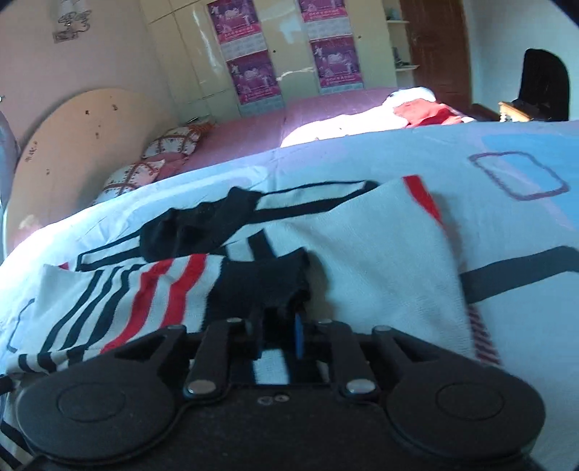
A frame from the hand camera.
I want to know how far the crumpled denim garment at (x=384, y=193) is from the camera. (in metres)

The camera can't see the crumpled denim garment from here.

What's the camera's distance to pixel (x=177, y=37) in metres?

About 1.76 meters

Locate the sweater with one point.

(x=380, y=261)

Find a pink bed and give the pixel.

(x=289, y=119)

